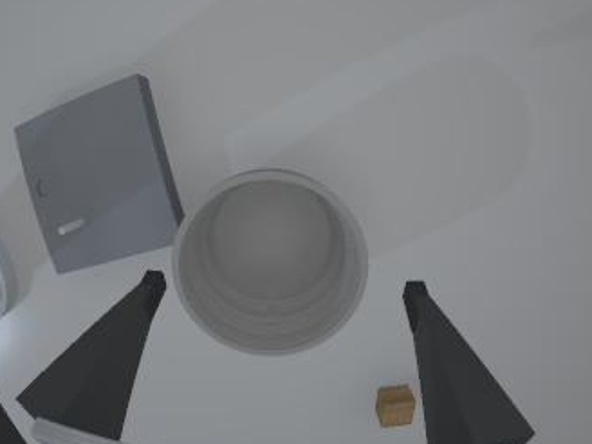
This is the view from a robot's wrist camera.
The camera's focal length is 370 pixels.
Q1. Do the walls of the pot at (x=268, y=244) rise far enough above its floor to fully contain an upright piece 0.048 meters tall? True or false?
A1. True.

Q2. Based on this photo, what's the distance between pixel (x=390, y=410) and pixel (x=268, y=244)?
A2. 0.168 meters.

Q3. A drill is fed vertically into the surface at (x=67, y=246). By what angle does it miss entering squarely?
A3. 0 degrees.

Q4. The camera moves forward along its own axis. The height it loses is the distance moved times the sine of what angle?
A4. 76 degrees.

